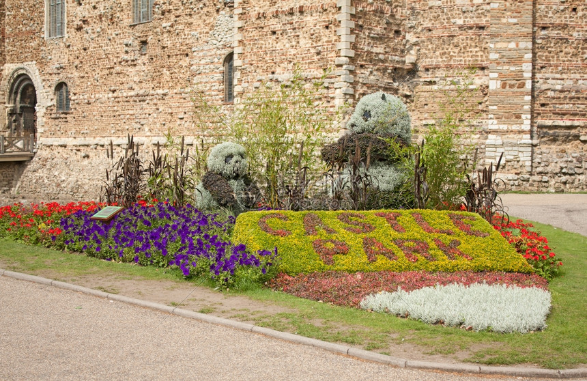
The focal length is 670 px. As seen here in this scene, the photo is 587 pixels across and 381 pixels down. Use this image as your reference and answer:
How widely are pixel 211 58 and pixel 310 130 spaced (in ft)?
17.9

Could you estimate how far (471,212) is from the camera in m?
10.4

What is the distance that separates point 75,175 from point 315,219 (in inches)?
662

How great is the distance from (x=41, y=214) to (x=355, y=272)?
678cm

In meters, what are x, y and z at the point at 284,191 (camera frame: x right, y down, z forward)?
(-0.15, 0.02, 11.87)

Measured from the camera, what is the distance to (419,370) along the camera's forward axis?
17.7 feet

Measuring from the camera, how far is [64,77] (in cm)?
2486

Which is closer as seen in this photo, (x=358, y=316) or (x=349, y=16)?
(x=358, y=316)

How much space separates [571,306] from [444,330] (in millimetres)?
1914

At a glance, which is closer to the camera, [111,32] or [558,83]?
[558,83]

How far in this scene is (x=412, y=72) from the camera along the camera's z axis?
674 inches

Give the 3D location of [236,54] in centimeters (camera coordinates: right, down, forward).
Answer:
(-149, -354, 1753)

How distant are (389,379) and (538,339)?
176cm

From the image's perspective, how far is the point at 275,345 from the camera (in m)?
5.97

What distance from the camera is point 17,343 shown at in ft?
19.5

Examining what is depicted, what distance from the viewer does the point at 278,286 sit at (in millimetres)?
8039

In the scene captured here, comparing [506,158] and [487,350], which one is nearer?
[487,350]

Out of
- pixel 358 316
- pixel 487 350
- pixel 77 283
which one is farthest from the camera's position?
pixel 77 283

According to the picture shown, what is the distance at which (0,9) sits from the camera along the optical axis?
2703 cm

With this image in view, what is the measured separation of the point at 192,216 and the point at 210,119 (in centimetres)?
927

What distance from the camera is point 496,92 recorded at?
16.6 meters

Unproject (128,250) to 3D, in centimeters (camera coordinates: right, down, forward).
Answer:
(-242, 89, 986)

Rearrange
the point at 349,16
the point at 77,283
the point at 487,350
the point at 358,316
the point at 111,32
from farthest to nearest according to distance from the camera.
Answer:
1. the point at 111,32
2. the point at 349,16
3. the point at 77,283
4. the point at 358,316
5. the point at 487,350
